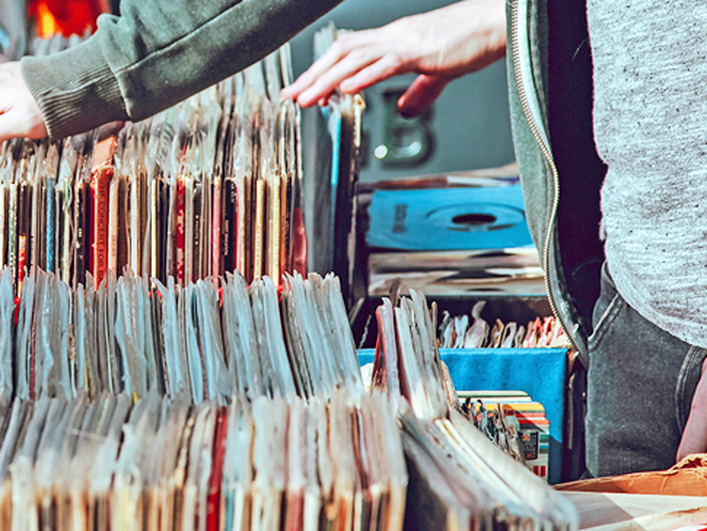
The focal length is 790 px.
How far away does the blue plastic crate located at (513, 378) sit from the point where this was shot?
100.2 centimetres
